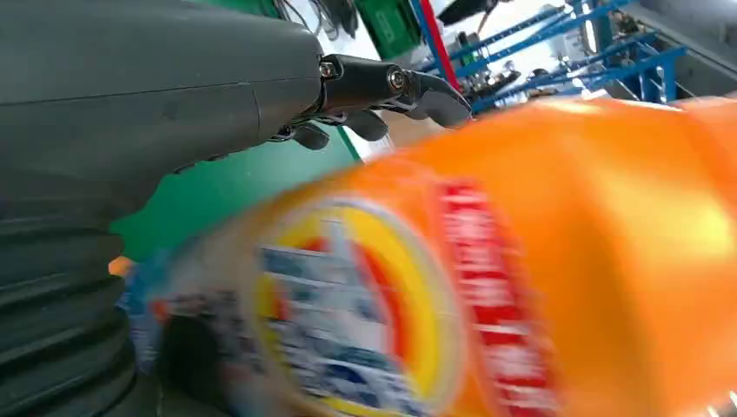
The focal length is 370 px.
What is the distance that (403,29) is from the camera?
7.304ft

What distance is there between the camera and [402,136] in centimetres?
105.6

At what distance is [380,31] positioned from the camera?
2240 mm
